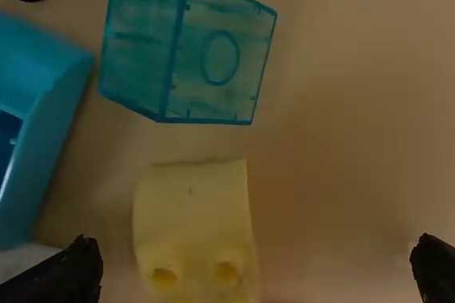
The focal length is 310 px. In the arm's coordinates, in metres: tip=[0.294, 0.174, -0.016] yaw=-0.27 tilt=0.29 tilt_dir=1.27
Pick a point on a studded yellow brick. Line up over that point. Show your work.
Studded yellow brick: at (194, 216)
Going straight down, the gripper lands at: (251, 255)
Gap right in the image: about -0.017 m
Gap up in the image: about 0.013 m
Image right, in the arm's axes = (cos(yaw), sin(yaw)) = (cos(-0.27), sin(-0.27)) = (0.964, -0.267)
Image up, in the arm's axes = (-sin(yaw), cos(yaw)) = (0.267, 0.964)
Move = gap right * image right + gap up * image up = -0.017 * (0.964, -0.267) + 0.013 * (0.267, 0.964) = (-0.013, 0.017) m
New position = tip + move = (0.294, 0.174) + (-0.013, 0.017) = (0.281, 0.191) m
Distance to move = sqrt((-0.013)^2 + 0.017^2) = 0.021 m
Lined up to begin with (within 0.02 m)? 0.021 >= 0.02, so no
